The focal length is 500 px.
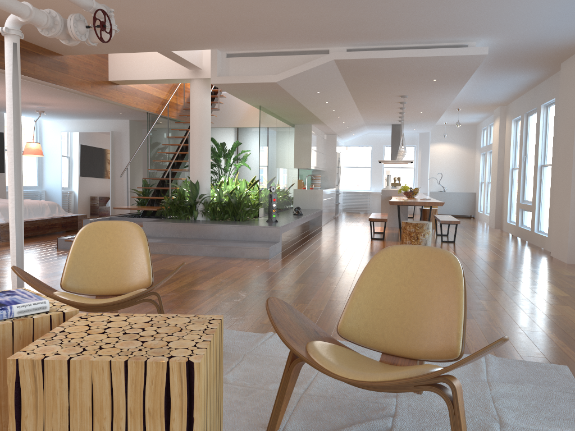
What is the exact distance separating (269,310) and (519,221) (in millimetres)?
8716

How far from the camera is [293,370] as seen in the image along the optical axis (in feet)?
6.56

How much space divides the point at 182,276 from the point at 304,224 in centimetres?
564

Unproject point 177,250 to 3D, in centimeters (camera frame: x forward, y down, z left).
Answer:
(668, 47, 148)

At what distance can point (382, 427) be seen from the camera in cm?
207

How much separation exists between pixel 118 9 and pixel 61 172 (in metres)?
7.85

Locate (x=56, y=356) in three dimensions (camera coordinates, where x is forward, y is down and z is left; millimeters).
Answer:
(1431, 406, 664)

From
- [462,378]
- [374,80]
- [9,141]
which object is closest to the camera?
[462,378]

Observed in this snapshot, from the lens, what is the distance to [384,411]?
221cm

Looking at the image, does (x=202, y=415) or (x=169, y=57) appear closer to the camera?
(x=202, y=415)

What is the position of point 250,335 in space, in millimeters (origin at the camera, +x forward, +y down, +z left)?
(3286, 791, 243)

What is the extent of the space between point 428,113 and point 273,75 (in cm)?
560

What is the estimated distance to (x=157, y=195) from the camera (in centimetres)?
891

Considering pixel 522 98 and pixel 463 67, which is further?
pixel 522 98

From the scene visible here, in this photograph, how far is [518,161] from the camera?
10.1 metres

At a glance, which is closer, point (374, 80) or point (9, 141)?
point (9, 141)

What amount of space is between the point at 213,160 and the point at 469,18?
7.17 metres

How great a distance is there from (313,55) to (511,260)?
3.75m

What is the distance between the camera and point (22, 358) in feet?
4.64

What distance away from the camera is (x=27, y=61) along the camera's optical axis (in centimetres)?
626

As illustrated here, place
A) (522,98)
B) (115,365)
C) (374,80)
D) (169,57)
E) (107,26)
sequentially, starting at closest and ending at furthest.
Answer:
(115,365), (107,26), (169,57), (374,80), (522,98)

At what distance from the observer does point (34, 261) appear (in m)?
6.01

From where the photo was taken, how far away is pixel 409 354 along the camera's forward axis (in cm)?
212
